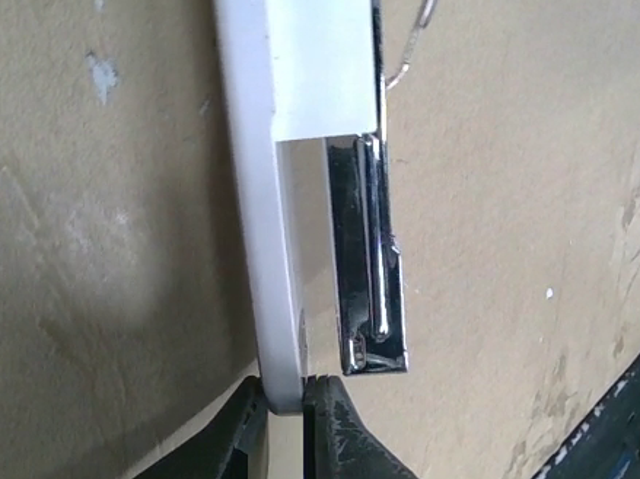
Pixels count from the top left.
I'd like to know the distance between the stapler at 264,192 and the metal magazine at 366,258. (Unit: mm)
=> 28
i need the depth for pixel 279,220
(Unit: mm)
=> 119
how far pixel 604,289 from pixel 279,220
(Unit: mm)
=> 247
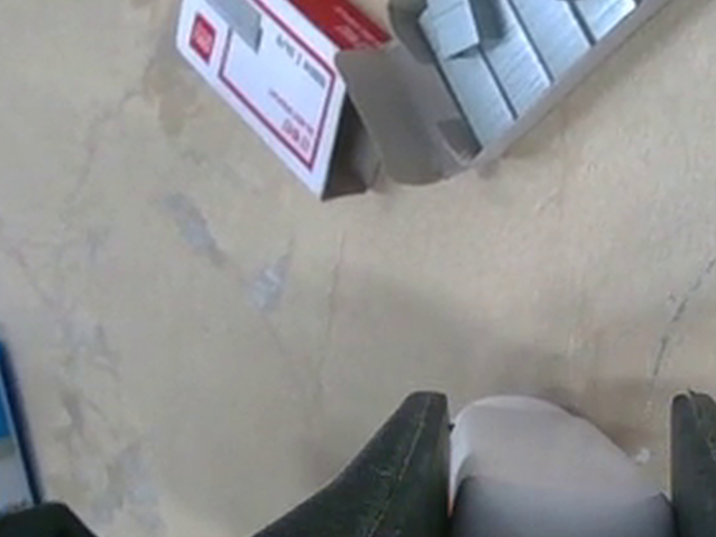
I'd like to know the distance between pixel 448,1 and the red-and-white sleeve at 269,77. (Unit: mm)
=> 63
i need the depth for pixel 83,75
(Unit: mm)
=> 391
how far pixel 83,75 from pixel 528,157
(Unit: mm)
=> 204
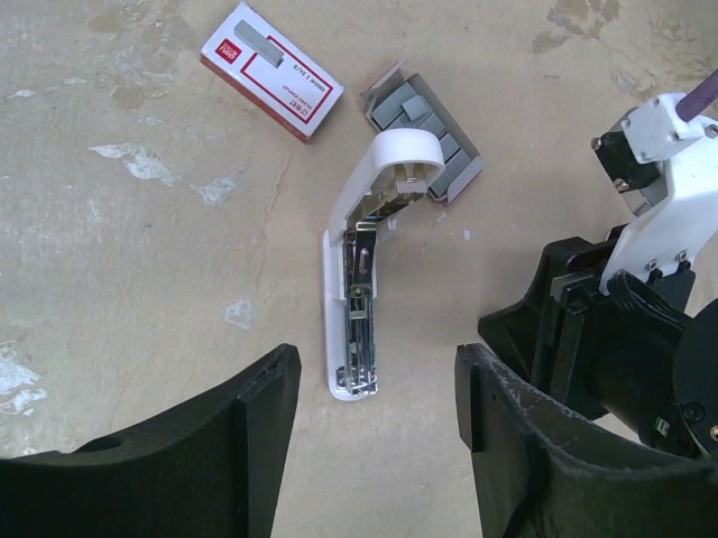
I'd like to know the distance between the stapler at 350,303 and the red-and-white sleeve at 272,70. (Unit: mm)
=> 132
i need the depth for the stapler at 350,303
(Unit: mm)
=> 268
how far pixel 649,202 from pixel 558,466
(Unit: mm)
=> 154
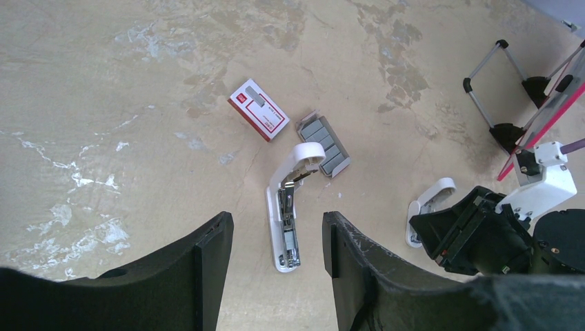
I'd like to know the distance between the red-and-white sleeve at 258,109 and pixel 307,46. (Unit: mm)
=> 125
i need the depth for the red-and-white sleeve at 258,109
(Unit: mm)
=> 347
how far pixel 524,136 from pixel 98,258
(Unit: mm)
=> 588
